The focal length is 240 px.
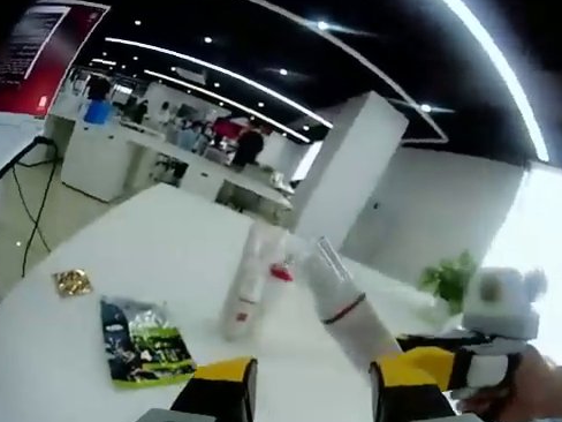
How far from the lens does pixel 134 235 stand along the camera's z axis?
19.59 inches

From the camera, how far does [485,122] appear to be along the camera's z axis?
1.950 meters

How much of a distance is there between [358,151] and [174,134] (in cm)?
316.7

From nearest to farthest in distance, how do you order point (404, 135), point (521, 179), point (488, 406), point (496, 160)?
1. point (488, 406)
2. point (521, 179)
3. point (496, 160)
4. point (404, 135)

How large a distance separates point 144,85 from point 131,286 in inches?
247.57

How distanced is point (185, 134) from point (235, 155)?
100.8 centimetres

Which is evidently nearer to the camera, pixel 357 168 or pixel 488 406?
pixel 488 406

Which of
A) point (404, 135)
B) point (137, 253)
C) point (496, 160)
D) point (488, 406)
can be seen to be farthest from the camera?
point (404, 135)

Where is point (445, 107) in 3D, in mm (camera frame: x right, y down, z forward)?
(1888, -1357, 2282)

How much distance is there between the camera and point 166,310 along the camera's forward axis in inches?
13.04

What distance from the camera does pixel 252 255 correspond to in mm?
347

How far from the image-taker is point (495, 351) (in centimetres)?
9.4

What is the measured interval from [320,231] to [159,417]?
2.960 meters

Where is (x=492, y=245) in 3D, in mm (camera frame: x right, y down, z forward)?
(2109, 252, 1761)

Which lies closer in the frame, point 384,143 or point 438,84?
point 438,84

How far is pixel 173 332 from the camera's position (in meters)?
0.293

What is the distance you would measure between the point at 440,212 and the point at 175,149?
3363mm

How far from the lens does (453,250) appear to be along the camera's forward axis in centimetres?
216.3

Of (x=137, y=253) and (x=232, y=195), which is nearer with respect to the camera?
(x=137, y=253)

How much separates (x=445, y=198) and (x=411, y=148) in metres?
1.248

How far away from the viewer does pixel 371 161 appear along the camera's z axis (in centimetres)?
283.8

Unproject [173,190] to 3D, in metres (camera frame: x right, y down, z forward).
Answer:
(-0.479, -0.103, 1.010)

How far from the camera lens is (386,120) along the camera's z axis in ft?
8.956
